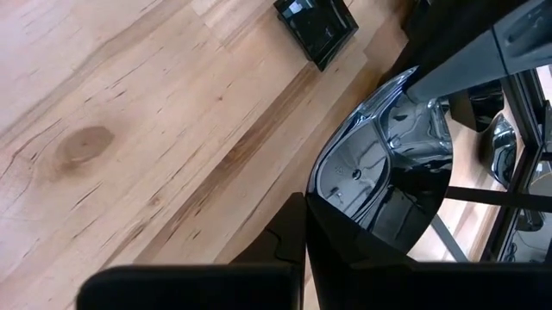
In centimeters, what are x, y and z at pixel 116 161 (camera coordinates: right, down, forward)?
(-9.7, 0.4, 16.4)

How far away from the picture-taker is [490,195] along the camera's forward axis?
0.259 m

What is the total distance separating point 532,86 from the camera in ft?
1.480

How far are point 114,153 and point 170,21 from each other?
0.294 feet

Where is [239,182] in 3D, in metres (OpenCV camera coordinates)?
(-0.031, 0.020, 0.207)

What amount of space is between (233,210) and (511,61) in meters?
0.175

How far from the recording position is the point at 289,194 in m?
0.231

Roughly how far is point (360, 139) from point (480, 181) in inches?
15.58

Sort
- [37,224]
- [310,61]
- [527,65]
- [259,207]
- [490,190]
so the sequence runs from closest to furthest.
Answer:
[527,65]
[37,224]
[259,207]
[310,61]
[490,190]

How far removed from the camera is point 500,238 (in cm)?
42.3

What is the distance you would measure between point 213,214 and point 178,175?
0.037m

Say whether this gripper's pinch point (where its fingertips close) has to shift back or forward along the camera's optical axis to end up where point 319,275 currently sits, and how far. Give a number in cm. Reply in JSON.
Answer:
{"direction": "back", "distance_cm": 2.7}

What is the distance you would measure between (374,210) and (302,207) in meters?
0.057

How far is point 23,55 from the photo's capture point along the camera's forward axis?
0.141 metres

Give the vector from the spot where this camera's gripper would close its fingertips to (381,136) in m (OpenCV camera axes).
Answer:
(0.033, -0.027, 0.014)

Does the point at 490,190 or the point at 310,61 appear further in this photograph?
the point at 490,190

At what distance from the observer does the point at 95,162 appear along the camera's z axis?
0.159 meters

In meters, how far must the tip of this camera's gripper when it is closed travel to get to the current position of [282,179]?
0.118

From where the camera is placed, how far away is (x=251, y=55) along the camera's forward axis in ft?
0.685

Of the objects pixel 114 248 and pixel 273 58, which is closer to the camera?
pixel 114 248

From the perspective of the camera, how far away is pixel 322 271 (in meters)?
0.079

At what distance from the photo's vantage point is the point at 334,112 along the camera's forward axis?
25.4 cm

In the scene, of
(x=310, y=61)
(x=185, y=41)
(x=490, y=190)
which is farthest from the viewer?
(x=490, y=190)

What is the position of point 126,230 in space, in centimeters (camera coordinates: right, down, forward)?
(-9.3, 4.5, 16.8)

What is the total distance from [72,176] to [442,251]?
398mm

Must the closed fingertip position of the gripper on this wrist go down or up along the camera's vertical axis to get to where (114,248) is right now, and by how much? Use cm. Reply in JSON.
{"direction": "down", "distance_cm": 3.7}

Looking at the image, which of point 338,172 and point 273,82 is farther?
point 273,82
